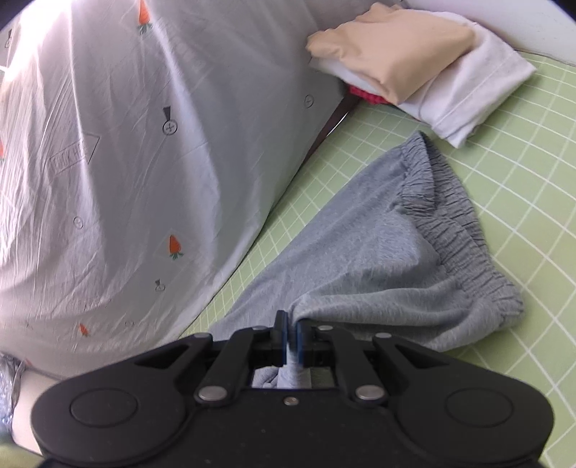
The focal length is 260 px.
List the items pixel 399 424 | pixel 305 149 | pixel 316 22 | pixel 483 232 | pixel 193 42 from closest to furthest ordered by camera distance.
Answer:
pixel 399 424
pixel 483 232
pixel 193 42
pixel 316 22
pixel 305 149

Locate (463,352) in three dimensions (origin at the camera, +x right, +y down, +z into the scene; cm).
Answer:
(16.2, 9.7, 20.1)

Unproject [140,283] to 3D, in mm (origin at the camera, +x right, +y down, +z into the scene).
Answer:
(-384, 86, 597)

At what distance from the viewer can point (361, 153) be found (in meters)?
0.446

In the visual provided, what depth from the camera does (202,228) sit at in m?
0.554

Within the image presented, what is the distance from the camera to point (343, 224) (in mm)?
381

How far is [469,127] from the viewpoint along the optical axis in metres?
0.246

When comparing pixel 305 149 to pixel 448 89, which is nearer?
pixel 448 89

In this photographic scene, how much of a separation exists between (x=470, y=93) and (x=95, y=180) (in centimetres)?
61.7

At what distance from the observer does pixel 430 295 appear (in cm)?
17.7

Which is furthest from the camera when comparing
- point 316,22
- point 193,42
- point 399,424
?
point 316,22

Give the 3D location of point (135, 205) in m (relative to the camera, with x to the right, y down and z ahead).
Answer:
(-0.315, -0.089, 0.467)

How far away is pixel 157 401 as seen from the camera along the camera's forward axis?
0.048 meters

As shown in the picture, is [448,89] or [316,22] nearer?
[448,89]

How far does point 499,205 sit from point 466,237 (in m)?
0.065

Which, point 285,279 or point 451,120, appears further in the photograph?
point 285,279

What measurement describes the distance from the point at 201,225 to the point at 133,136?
0.237m

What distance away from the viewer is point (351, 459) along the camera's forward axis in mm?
36

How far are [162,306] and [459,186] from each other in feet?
2.398

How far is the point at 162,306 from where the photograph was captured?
67.8cm

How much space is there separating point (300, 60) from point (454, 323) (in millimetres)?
478

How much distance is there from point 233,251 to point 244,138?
10.27 inches

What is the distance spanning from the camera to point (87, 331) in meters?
0.646
